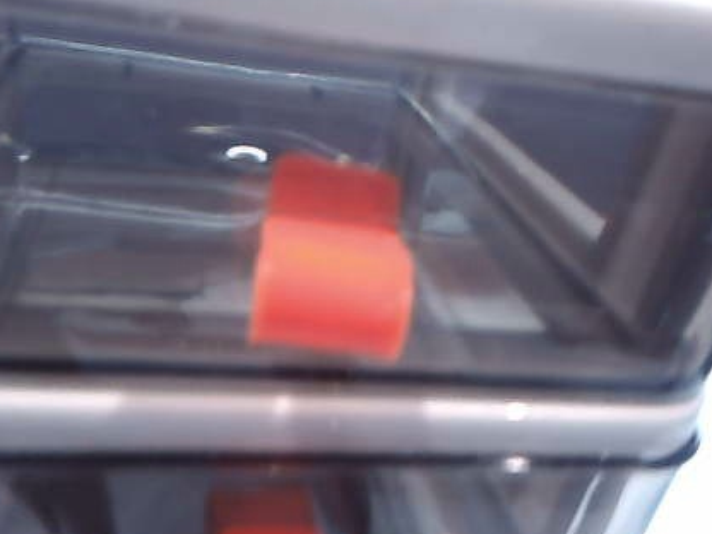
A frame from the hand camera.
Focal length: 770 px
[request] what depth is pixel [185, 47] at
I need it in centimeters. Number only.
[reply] 8.0
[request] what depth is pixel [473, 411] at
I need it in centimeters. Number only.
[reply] 10.7
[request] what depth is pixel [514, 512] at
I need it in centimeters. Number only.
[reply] 11.9
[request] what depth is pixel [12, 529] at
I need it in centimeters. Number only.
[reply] 10.0
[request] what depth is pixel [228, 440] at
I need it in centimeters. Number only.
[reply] 9.9
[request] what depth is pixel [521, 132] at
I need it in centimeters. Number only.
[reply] 10.1
